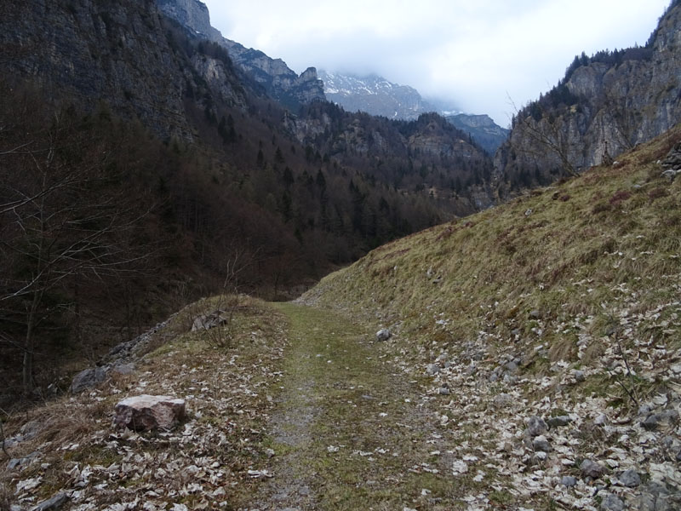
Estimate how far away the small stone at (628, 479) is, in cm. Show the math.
Opposite edges: (618, 478), (641, 478)
Real size ~ 31.4 cm
Size in pixels = 641 - 618 = 23 px
Focal length ~ 350 px
Distance from the camera = focal length * real size / size in pixels = 350 * 31.4 / 23 = 477.8 cm
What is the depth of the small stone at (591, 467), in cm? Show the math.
Opposite edges: (579, 465), (603, 473)
Real size ~ 38.4 cm
Size in pixels = sqrt((603 - 579)**2 + (473 - 465)**2) = 25 px
Distance from the camera = focal length * real size / size in pixels = 350 * 38.4 / 25 = 537.6 cm
